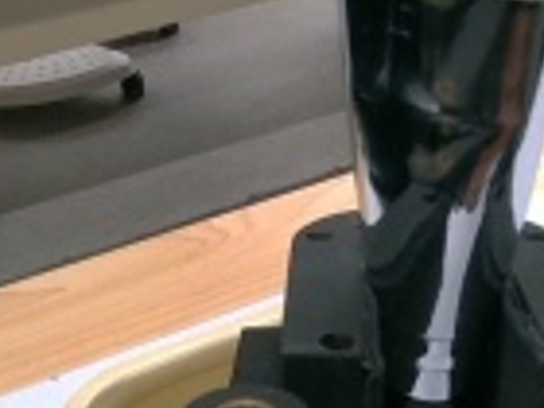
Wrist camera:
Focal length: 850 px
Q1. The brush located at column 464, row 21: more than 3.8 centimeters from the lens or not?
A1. Yes

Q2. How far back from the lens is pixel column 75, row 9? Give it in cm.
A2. 134.3 centimeters

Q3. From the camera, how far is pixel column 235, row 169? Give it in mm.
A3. 1610 millimeters

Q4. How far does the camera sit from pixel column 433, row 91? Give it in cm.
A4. 7.1 centimeters

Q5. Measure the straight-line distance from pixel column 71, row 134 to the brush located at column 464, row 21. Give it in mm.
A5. 1777 millimeters

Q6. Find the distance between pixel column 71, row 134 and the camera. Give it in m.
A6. 1.787 meters

